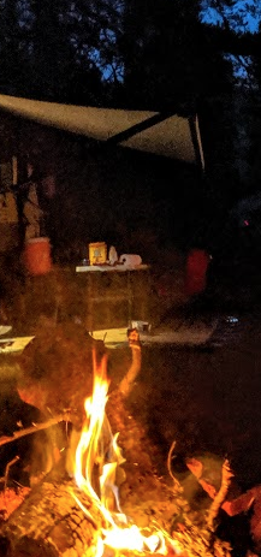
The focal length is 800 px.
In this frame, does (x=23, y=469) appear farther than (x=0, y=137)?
No

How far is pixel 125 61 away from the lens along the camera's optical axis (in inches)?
665

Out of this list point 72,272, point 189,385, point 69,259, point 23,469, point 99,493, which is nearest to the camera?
point 99,493

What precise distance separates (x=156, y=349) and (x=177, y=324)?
63.5 inches

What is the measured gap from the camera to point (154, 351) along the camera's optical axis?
7.86 metres

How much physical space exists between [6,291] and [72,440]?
20.0 ft

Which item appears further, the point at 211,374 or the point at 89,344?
the point at 211,374

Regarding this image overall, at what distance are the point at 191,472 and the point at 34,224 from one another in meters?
8.04

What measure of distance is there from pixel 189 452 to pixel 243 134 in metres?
22.3

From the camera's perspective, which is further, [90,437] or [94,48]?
[94,48]

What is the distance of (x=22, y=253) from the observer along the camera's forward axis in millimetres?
9860

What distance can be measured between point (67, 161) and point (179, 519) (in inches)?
324

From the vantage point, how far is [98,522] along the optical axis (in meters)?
3.09

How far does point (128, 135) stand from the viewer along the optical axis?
30.2 feet

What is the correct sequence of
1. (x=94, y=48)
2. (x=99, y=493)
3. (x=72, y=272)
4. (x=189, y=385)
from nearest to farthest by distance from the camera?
(x=99, y=493) < (x=189, y=385) < (x=72, y=272) < (x=94, y=48)

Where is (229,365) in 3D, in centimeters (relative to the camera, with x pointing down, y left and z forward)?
(78, -88, 723)

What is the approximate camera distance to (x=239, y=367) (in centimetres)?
711

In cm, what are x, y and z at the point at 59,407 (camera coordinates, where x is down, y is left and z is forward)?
(60, 33, 373)

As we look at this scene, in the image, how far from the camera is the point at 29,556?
284 centimetres

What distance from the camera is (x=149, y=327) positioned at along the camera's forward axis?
360 inches

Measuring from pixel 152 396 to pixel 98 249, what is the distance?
3842mm

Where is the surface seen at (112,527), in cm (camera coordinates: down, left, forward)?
(96, 7, 310)

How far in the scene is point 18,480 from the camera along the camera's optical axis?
13.1 ft
